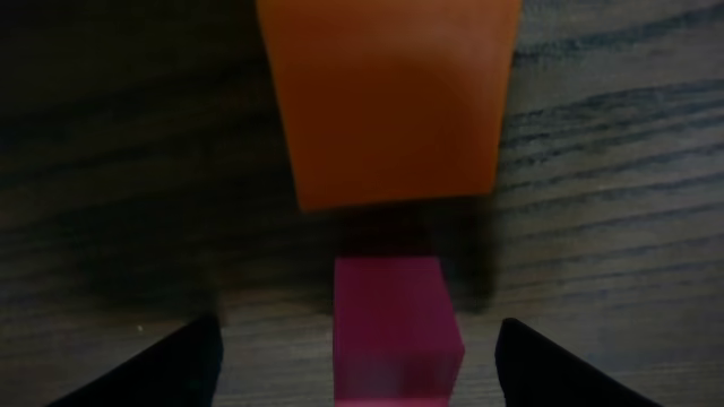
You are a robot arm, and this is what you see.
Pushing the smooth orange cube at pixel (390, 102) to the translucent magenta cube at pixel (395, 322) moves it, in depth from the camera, farther
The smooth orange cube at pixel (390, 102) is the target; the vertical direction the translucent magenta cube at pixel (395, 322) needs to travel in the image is up.
